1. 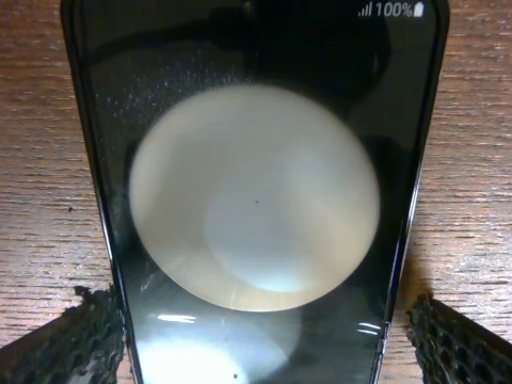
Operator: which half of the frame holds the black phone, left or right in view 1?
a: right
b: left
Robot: a: right
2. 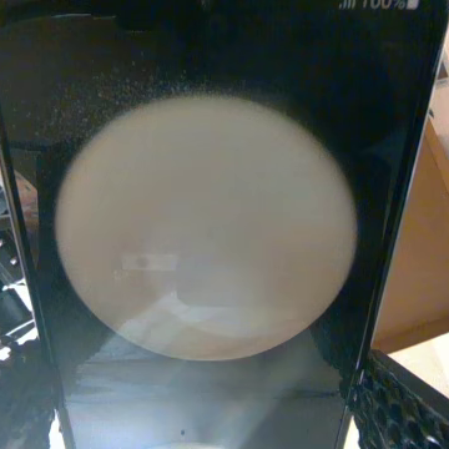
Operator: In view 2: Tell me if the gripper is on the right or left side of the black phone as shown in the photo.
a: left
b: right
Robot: a: left
